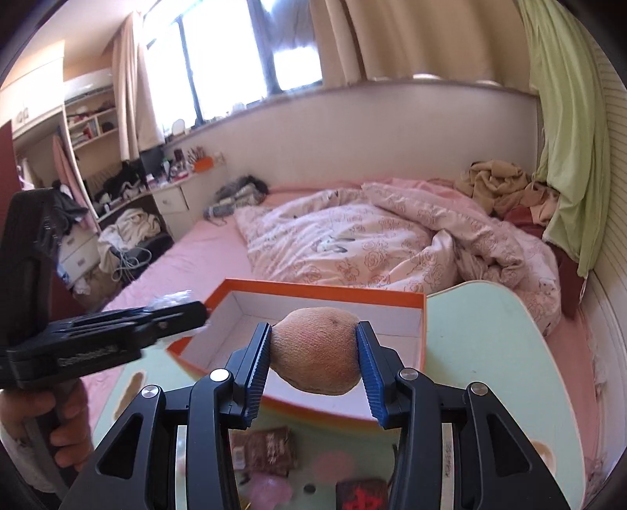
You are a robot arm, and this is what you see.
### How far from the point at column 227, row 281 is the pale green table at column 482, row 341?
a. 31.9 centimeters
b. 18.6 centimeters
a. 31.9 centimeters

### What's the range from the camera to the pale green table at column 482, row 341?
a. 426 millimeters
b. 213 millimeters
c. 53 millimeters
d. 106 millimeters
b. 213 millimeters

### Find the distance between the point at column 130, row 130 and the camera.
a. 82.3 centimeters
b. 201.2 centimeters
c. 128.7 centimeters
c. 128.7 centimeters

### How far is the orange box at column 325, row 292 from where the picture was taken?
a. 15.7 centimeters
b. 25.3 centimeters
b. 25.3 centimeters

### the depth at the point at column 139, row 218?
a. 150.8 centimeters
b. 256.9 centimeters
a. 150.8 centimeters

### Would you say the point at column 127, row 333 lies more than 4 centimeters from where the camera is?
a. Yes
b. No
a. Yes

